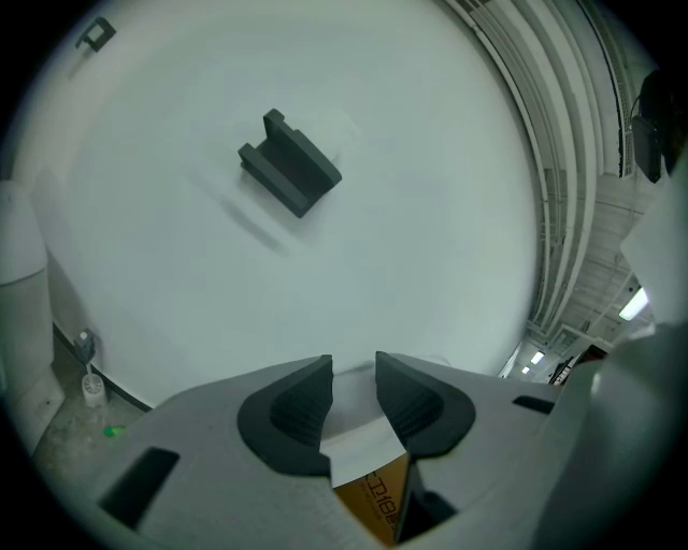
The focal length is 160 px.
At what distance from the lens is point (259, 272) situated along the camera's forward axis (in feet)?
1.062

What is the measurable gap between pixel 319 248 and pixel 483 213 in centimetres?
69.4

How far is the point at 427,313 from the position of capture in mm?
584

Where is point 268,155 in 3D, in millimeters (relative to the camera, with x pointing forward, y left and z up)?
(246, 155, 227)

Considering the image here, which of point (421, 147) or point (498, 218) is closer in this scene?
point (421, 147)

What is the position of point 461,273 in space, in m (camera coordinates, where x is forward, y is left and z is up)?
(0.601, -0.461, 0.009)

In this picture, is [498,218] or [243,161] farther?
[498,218]

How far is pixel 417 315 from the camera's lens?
22.21 inches

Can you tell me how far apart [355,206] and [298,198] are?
15.5cm

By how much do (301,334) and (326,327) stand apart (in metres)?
0.069

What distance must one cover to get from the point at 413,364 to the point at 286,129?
328 mm

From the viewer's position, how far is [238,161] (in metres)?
0.243

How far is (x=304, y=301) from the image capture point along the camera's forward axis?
383 millimetres

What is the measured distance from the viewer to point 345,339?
469 millimetres

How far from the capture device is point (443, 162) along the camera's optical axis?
0.411 meters

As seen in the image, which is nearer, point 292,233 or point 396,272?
point 292,233

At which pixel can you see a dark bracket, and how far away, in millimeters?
[289, 165], 247 millimeters

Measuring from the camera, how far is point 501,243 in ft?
2.292
